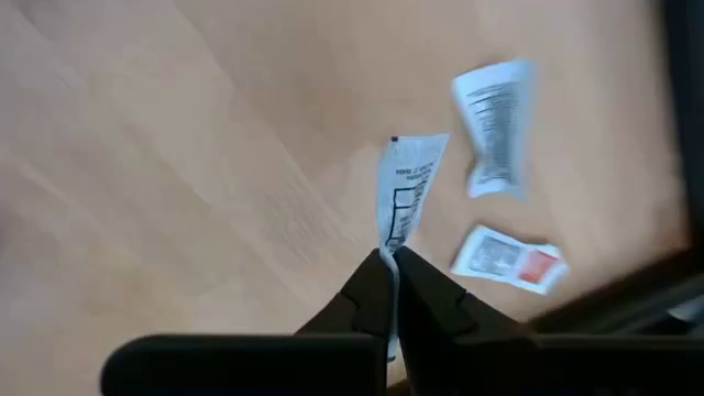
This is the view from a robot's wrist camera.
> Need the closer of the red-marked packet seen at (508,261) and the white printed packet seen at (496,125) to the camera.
white printed packet
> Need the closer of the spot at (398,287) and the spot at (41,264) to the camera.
spot at (398,287)
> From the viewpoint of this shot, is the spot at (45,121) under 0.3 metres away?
Yes
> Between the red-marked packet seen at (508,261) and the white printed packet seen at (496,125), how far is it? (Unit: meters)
0.076
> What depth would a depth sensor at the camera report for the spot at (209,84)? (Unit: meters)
0.139
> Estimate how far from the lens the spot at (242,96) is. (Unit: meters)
0.142
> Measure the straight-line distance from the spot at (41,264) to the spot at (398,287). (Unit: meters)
0.181
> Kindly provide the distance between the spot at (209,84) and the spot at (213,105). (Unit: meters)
0.008
